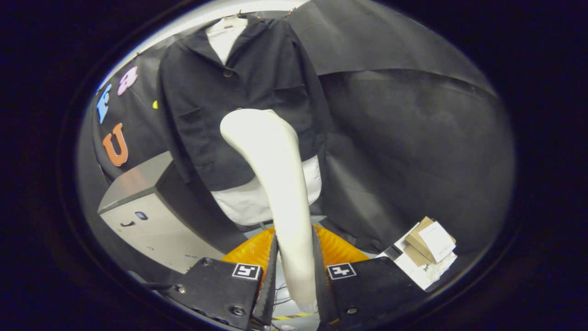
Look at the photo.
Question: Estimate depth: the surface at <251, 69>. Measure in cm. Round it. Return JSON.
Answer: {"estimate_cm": 26}

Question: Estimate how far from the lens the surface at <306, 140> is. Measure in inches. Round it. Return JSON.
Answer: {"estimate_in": 15}

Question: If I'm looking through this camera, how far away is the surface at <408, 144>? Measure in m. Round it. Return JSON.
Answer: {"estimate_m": 0.42}

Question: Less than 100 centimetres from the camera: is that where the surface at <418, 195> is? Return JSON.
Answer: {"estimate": true}

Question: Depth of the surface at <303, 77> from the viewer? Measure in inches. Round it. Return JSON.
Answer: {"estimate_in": 14}

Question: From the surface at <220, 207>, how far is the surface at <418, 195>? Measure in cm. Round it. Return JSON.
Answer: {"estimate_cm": 75}

